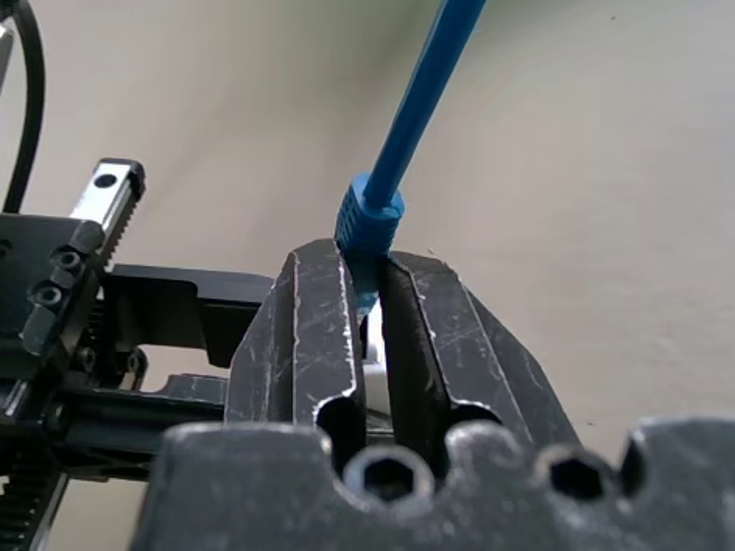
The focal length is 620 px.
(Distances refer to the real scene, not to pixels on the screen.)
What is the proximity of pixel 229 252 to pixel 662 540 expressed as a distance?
6.82 inches

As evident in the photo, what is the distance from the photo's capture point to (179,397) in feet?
0.353

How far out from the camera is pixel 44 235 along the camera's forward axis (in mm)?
116

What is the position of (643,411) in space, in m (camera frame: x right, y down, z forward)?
(0.053, 0.026, 0.125)

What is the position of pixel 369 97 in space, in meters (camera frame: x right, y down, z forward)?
(0.001, -0.060, 0.206)

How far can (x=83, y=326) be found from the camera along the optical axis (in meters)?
0.124

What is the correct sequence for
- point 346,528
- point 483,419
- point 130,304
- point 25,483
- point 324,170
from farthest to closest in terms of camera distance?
point 324,170
point 130,304
point 25,483
point 483,419
point 346,528

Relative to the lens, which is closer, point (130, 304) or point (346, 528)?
point (346, 528)

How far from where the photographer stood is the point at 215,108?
0.244 meters

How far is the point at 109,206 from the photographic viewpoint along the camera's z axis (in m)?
0.139

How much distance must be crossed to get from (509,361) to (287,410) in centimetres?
2.7

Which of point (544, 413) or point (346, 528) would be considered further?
point (544, 413)

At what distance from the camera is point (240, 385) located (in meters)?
0.066

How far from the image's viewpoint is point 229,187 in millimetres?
217

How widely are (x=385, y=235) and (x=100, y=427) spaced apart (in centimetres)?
6.1

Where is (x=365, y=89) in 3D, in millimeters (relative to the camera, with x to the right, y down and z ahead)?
(-1, -64, 209)

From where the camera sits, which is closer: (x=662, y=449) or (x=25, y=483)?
(x=662, y=449)

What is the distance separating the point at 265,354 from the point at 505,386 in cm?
2.7

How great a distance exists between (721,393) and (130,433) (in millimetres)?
109

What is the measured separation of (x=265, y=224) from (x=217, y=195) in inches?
1.19

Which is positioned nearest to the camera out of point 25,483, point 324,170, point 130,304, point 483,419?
point 483,419

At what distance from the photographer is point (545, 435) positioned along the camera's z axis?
0.210ft

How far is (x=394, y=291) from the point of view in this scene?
0.291 ft
